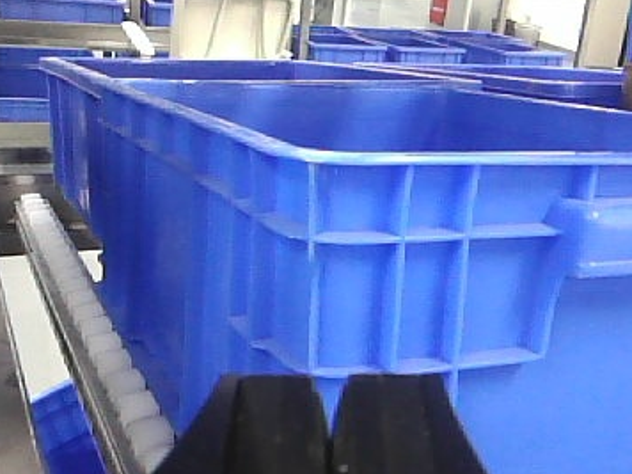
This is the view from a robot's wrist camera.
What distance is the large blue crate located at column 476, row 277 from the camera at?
33.1 cm.
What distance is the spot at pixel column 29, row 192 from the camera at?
106.2 cm.
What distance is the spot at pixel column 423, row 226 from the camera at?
31.8 cm.
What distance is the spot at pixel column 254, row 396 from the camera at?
10.8 cm.
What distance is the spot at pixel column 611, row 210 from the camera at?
33.0 cm.
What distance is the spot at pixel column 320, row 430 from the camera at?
10.2 cm.
